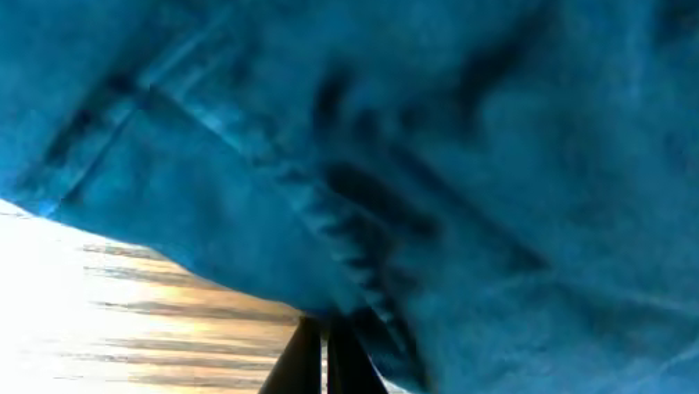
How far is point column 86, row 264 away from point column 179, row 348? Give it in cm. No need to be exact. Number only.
3
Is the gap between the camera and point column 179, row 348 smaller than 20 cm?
yes
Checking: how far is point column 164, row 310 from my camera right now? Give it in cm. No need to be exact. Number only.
8
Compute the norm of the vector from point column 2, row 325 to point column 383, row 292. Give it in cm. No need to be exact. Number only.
7
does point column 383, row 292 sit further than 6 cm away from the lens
yes
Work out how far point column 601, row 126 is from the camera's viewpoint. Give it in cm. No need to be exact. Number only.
8
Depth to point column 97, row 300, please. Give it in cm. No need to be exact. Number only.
8
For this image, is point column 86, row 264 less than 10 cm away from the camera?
yes
